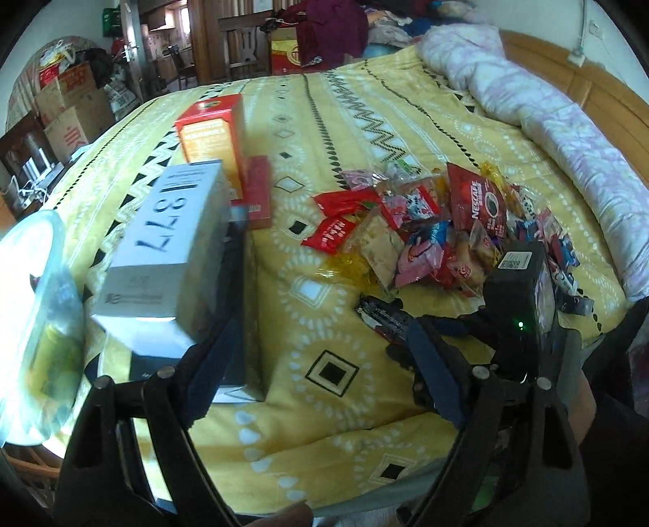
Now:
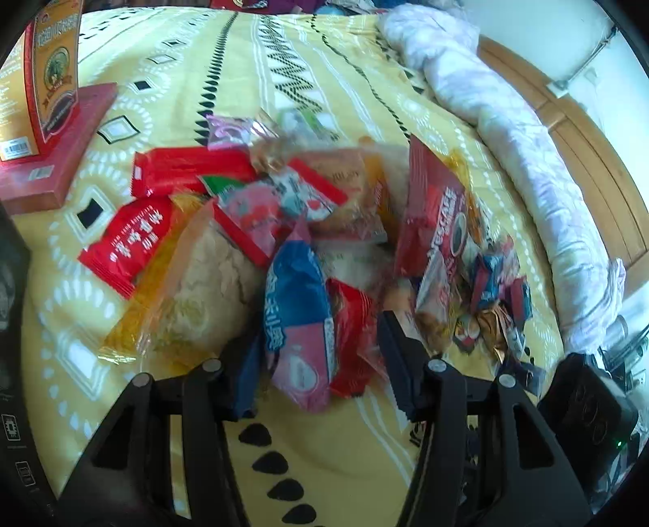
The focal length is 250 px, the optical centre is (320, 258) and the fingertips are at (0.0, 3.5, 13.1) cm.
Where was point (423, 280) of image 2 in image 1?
[471, 232]
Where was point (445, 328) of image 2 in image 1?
[494, 261]
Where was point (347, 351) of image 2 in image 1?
[441, 267]
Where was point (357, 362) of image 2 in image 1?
[445, 271]
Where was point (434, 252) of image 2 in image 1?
[476, 215]
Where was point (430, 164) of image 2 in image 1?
[459, 172]
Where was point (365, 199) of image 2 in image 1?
[438, 201]
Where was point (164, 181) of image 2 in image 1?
[338, 208]
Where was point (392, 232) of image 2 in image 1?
[452, 212]
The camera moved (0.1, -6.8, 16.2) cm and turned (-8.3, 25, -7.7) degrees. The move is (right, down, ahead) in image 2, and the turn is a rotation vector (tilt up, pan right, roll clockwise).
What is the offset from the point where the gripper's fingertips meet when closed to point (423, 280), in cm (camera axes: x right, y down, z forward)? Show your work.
In image 1: (471, 232)
Lens distortion: too large to triangulate
Depth: about 14.3 cm
Right of the camera: about 6.3 cm
Down from the camera: about 1.3 cm
Offset = (right, down, depth) - fingertips = (6.3, 1.3, 14.3) - (0.0, 3.5, 13.1) = (6.3, -2.2, 1.2) cm
Would closing now pinch that exact spot? no
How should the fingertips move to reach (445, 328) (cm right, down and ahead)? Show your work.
In image 1: (494, 261)
Lens distortion: significant, but it mostly cancels in the depth
Corrected for the turn = (494, 261) rotated by (8.3, -25, 7.7) degrees = (364, 240)
Parallax in y = 240 - 328 = -88 px
Pixels from centre = 240 - 258 = -18 px
Depth = (focal length * move down - pixels from centre * move ahead) / parallax = (250 * (-6.8) - (-18) * 16.2) / (-88) = (-1700 - (-291.6)) / (-88) = -1408.4 / (-88) = 16.0 cm
Right of the camera: about 9.1 cm
Down from the camera: about 5.1 cm
Offset = (right, down, depth) - fingertips = (9.1, 5.1, 16.0) - (0.0, 3.5, 13.1) = (9.1, 1.6, 2.9) cm
Would closing now pinch that exact spot? no
